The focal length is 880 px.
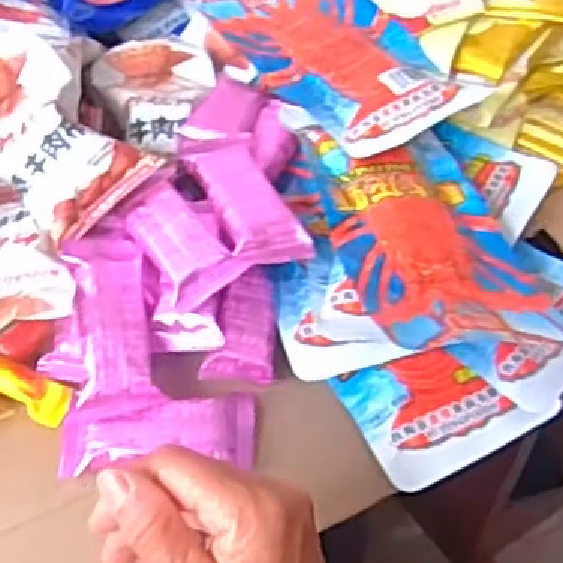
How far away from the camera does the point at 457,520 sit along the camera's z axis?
0.914m

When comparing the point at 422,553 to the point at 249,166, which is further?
the point at 422,553

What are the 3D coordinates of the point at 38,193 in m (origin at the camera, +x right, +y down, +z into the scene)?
(-0.130, -0.047, 0.465)

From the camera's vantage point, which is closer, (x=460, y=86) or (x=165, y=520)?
(x=165, y=520)

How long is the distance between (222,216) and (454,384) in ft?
0.497

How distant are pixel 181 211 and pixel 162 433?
120 millimetres

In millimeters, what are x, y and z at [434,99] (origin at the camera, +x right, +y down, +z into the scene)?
(90, -107, 533)

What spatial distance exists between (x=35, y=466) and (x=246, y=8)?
346mm

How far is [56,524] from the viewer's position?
42.2 centimetres

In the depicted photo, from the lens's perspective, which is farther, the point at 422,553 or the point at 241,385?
the point at 422,553

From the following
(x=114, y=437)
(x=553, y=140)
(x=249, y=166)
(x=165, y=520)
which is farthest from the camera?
(x=553, y=140)

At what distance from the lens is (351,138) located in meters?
0.519

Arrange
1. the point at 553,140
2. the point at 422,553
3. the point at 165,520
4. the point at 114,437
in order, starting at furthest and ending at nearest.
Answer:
the point at 422,553, the point at 553,140, the point at 114,437, the point at 165,520

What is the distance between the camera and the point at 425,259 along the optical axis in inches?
18.28

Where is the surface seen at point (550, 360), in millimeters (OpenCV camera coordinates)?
(140, 42, 471)

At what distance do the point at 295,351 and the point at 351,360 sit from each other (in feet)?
0.096

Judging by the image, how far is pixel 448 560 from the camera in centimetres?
90.3

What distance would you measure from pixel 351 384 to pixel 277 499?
0.147 metres

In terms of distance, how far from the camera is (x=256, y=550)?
1.044 feet

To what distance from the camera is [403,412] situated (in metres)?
0.445

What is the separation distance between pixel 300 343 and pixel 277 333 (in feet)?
0.045

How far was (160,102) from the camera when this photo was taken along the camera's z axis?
536 millimetres

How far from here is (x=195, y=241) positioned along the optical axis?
1.509 feet
